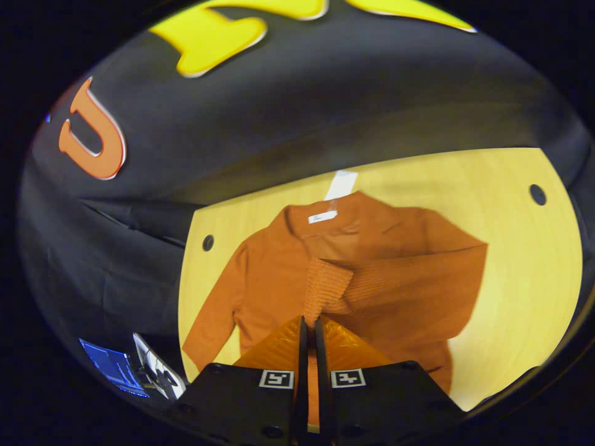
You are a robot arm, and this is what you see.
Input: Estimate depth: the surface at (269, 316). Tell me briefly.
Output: Roughly 368 millimetres from the viewpoint.
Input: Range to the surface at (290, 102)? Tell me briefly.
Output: About 213 millimetres.
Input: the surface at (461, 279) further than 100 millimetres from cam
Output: Yep
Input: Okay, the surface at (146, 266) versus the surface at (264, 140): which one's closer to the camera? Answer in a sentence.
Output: That would be the surface at (264, 140).
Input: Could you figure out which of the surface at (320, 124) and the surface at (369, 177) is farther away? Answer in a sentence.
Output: The surface at (369, 177) is further.
